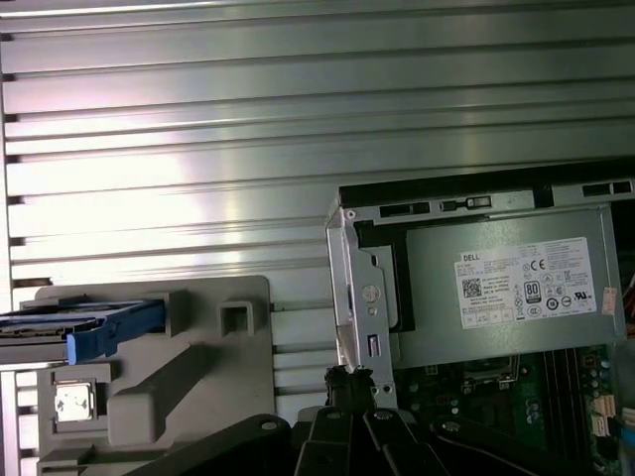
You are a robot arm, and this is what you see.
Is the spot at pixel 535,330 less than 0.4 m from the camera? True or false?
True.
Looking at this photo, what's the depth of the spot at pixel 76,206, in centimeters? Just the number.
37.0
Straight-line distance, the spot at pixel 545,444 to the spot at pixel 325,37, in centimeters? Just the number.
43.3
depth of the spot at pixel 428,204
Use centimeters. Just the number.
20.8
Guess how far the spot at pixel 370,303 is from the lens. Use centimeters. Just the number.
20.1
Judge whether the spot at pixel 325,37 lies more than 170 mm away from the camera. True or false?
True.
